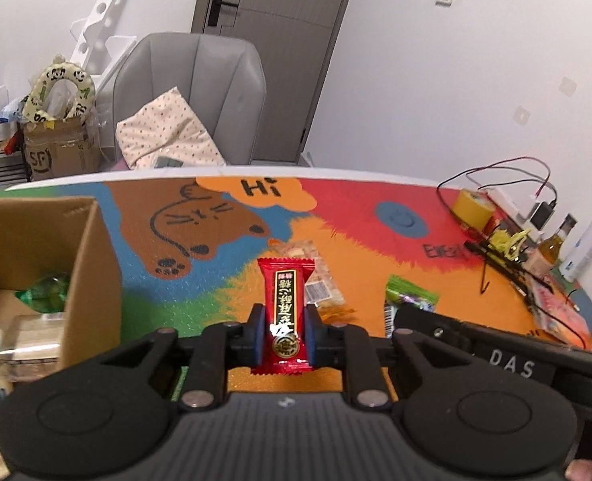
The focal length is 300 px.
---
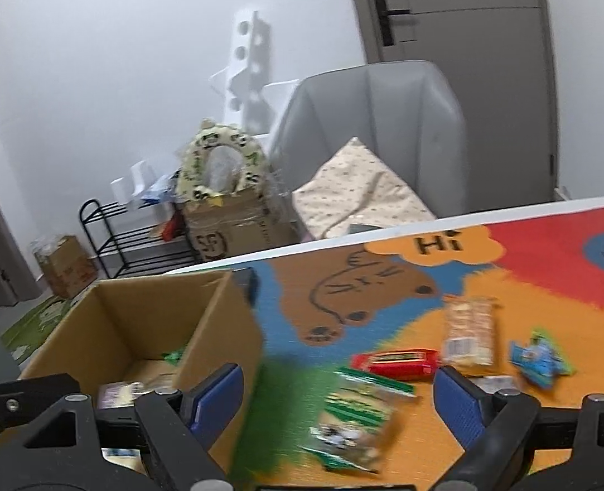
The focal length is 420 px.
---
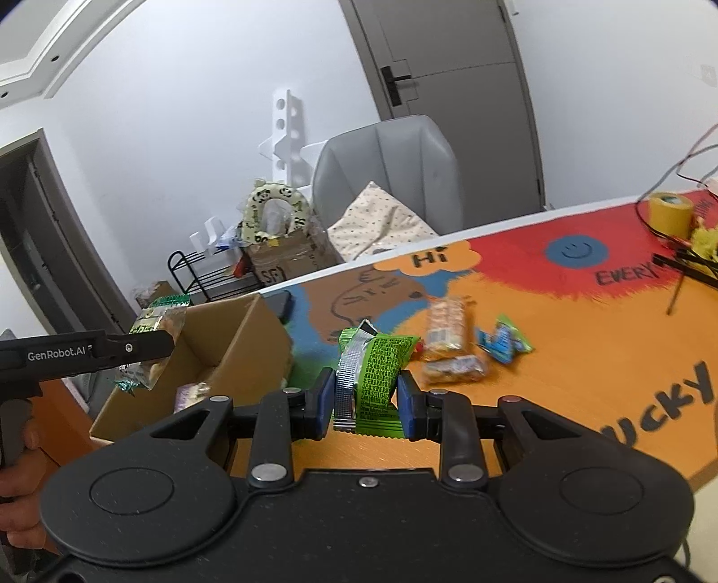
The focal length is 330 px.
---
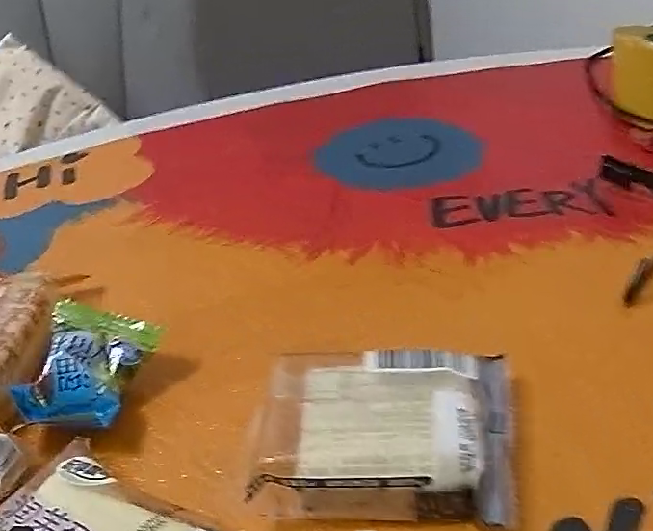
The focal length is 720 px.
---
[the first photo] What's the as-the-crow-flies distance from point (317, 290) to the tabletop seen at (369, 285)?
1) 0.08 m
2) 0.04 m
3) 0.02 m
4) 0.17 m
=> 1) 0.08 m
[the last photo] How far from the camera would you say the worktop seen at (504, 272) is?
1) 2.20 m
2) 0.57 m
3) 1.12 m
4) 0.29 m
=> 4) 0.29 m
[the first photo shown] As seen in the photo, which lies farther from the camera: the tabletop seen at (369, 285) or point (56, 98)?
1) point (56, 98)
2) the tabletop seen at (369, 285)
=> 1) point (56, 98)
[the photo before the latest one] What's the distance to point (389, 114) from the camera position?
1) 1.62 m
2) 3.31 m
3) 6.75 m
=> 1) 1.62 m
